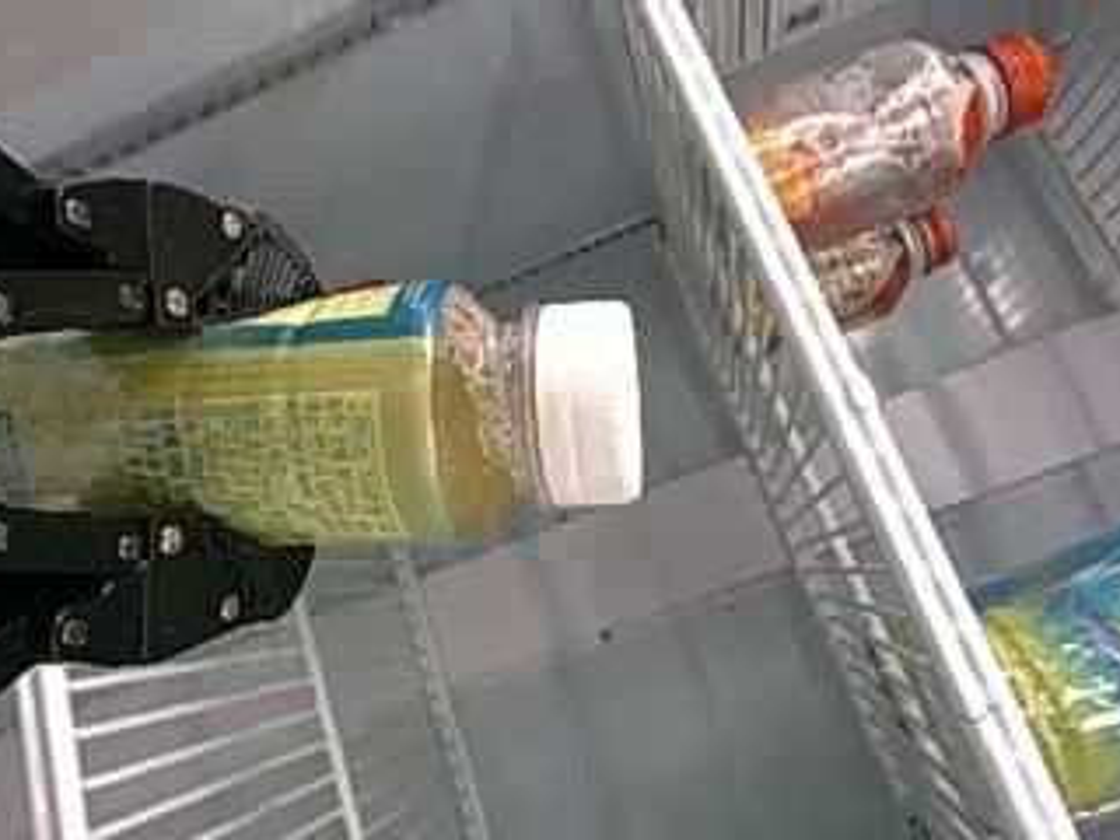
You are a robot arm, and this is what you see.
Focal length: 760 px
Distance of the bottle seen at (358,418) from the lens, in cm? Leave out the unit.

13.8

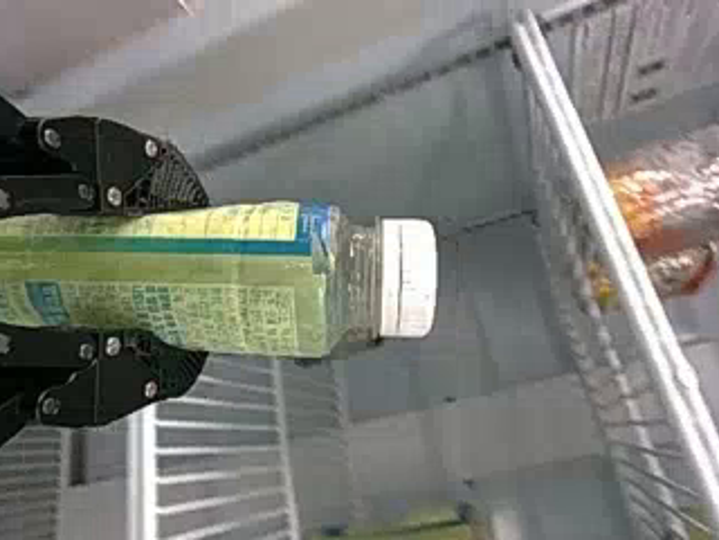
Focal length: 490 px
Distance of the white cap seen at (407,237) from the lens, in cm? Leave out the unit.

16.1

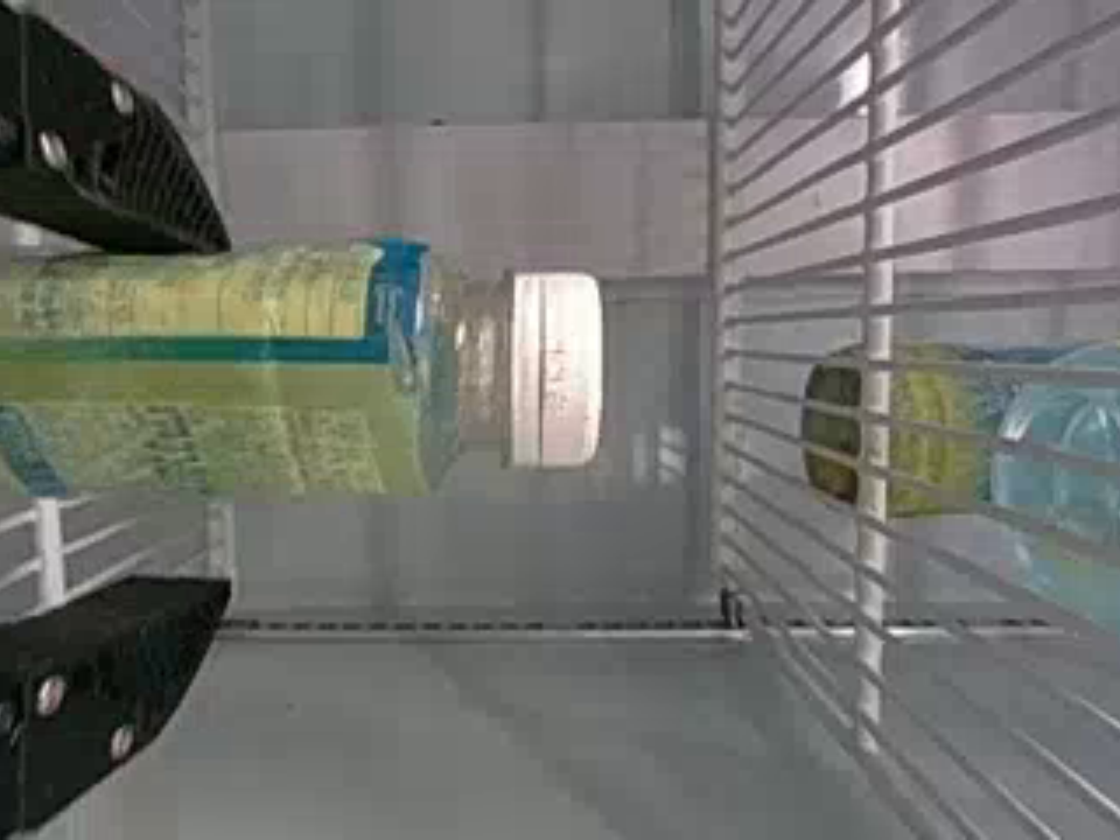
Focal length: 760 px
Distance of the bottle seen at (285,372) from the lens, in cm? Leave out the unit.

13.6

